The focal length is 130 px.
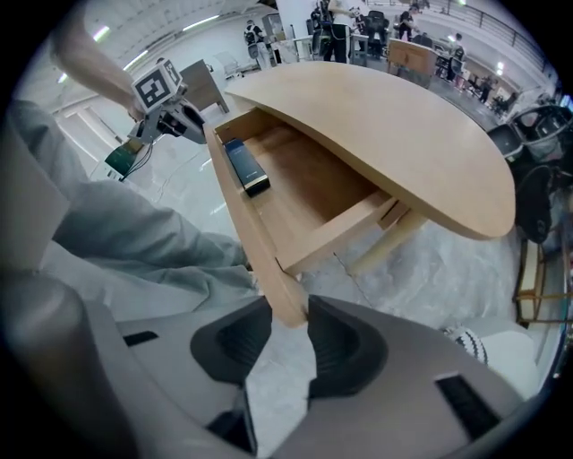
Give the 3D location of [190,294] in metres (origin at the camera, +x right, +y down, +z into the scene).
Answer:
(-0.185, 0.120, 0.206)

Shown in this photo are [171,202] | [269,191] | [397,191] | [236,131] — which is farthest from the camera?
[171,202]

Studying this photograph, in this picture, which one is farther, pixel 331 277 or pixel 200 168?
pixel 200 168

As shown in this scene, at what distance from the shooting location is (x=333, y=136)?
0.119 metres

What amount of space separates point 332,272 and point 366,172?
1.454ft

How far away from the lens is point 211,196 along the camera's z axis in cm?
75.4

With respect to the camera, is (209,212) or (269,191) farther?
(209,212)

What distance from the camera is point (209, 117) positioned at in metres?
1.416

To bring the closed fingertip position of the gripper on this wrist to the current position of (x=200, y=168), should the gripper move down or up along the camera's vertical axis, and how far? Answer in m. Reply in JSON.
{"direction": "up", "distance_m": 0.538}

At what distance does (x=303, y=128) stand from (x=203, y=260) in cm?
38.6

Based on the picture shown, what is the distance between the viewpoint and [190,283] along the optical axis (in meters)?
0.222

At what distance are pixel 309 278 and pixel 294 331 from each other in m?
0.210

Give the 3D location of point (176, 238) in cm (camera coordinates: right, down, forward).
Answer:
(-26.5, 2.0, 26.4)

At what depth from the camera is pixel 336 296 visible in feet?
1.484

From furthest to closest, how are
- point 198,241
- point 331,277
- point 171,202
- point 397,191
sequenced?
point 171,202 → point 331,277 → point 198,241 → point 397,191

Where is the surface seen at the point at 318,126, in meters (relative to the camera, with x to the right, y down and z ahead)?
(0.032, -0.116, 0.129)

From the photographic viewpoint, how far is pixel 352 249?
0.499 m

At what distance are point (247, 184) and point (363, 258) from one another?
32.6 cm

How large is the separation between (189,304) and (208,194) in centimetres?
75.8

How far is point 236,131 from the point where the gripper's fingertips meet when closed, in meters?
0.340

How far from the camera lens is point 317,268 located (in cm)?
50.3

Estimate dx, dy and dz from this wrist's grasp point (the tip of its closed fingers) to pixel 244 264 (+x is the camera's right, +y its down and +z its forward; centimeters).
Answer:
(-15.2, 6.7, 35.5)

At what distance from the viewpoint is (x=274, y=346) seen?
42.3 cm

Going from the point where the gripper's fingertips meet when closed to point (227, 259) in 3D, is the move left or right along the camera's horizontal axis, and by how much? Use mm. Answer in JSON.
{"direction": "left", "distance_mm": 192}

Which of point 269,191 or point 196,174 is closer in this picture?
point 269,191

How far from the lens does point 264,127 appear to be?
0.280 meters

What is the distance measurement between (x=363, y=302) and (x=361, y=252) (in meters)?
0.189
